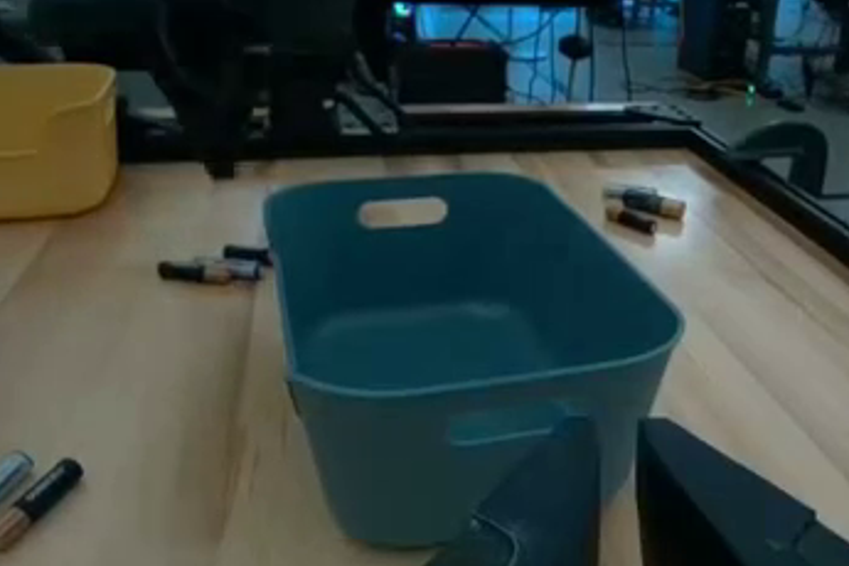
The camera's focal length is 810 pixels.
**Getting the teal bin near column 476, row 326 to the slim blue battery means moving it which way on screen, right or left?**
left

**After the gripper moves 8.5 cm in its pointing direction, are the fingertips short of the point level with the slim blue battery?**
Yes.

**In the image, to move the teal bin near column 476, row 326 to the slim blue battery, is the direction down or up?**
down

